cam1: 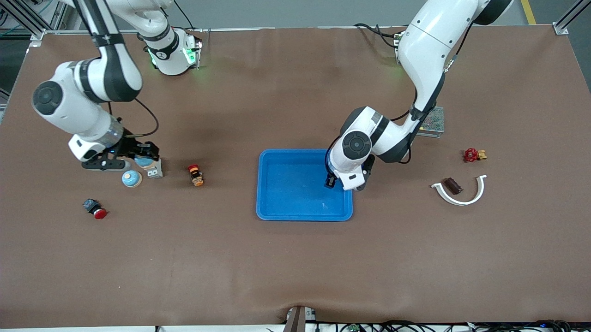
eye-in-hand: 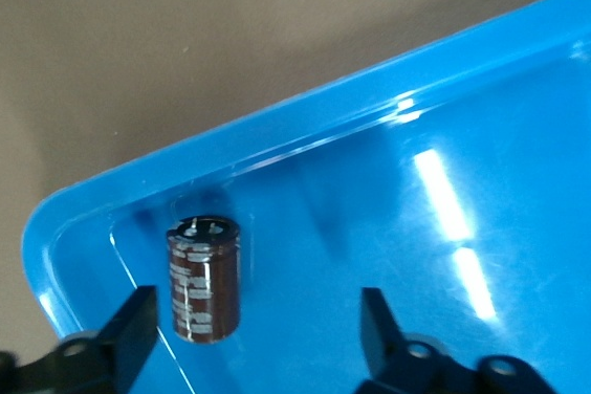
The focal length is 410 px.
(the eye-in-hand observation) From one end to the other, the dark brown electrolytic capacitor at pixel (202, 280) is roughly 4.8 cm.
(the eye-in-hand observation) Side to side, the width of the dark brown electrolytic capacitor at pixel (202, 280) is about 2.6 cm.
